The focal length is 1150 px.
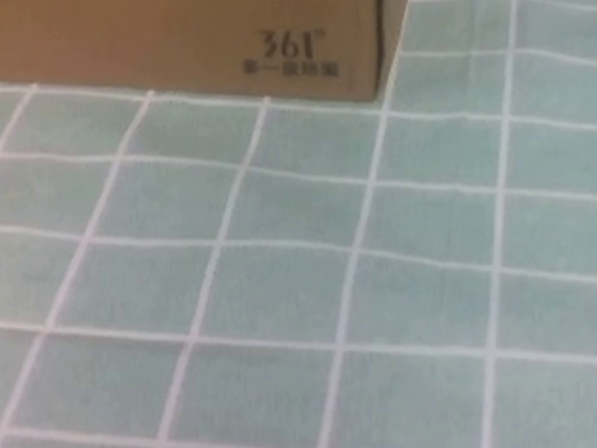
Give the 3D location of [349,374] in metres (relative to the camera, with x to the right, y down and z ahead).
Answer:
(0.016, 0.045, 0.350)

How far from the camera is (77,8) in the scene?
426mm

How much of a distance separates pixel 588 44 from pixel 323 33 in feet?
0.384

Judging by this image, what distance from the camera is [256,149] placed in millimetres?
428

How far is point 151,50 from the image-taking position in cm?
43.6

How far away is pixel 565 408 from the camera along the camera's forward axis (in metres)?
0.334

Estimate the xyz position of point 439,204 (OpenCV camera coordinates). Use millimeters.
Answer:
(49, -7, 399)

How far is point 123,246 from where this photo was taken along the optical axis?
0.396 m

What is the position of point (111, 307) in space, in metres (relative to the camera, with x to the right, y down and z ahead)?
(-0.059, 0.026, 0.376)

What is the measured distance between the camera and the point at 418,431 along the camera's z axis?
0.334 metres

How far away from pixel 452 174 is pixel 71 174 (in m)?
0.138

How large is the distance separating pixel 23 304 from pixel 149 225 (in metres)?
0.049

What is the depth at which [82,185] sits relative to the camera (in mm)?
422

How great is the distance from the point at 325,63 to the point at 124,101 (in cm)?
8.0

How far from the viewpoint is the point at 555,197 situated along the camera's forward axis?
1.304 ft

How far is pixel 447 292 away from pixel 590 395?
0.058 metres

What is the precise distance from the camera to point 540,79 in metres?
0.446

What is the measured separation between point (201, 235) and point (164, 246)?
0.041 feet
